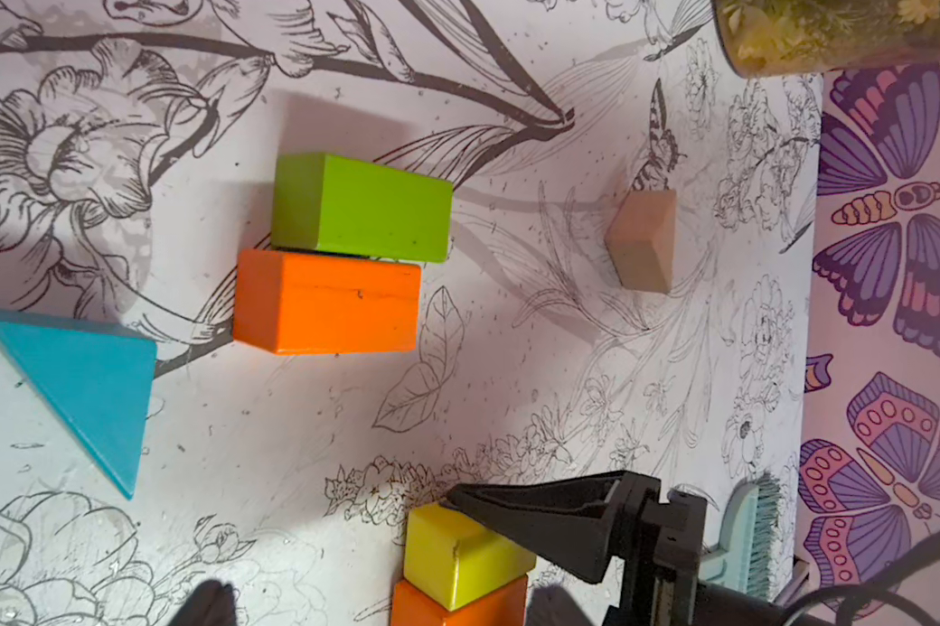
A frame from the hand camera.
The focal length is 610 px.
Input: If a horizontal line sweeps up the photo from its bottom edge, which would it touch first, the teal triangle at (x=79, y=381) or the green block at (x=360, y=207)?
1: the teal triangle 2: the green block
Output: 1
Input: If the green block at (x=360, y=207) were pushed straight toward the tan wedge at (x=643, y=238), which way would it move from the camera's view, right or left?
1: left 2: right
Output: 2
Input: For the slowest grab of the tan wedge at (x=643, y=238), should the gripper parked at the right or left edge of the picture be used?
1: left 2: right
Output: 1
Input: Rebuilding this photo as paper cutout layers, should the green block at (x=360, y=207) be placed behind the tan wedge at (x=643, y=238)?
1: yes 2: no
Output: 2
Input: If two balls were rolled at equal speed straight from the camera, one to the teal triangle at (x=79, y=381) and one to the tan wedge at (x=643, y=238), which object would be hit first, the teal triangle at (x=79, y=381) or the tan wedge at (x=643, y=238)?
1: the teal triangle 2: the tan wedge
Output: 1
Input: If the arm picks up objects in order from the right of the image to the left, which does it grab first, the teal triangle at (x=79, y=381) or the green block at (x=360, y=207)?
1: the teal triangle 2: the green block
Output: 2
